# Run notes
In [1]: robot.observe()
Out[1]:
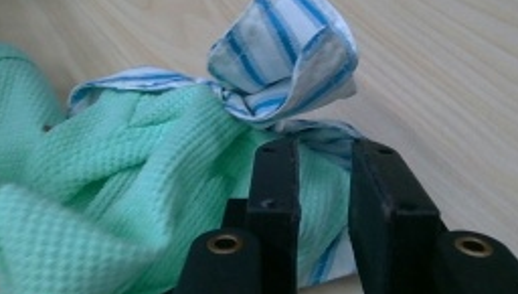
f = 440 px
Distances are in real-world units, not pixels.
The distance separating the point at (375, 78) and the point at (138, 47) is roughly 121 mm.
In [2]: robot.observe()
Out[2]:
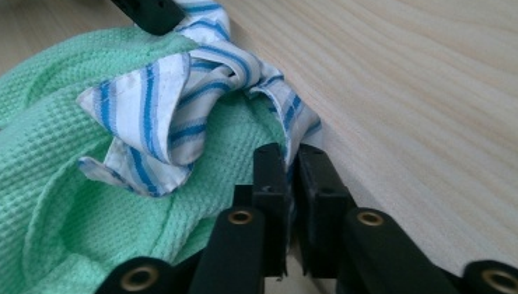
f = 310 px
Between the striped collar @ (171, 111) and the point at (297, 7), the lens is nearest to the striped collar @ (171, 111).
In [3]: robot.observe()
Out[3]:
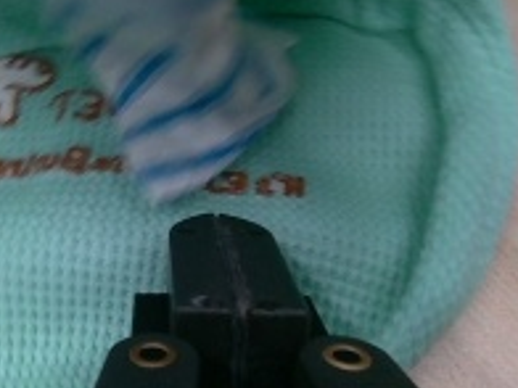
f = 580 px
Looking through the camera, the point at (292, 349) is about 74 mm away.
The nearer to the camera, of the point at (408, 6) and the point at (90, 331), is the point at (90, 331).
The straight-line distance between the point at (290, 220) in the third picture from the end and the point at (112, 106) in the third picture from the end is 107 mm.
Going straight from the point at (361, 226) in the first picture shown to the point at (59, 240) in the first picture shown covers 63 mm.
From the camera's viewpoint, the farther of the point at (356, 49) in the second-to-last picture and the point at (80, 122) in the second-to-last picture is the point at (356, 49) in the second-to-last picture.
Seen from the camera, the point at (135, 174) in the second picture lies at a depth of 82 mm.
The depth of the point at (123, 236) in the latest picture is 92 mm.
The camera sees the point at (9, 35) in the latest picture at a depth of 121 mm.
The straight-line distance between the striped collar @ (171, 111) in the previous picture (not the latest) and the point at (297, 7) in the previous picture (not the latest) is 116 mm.
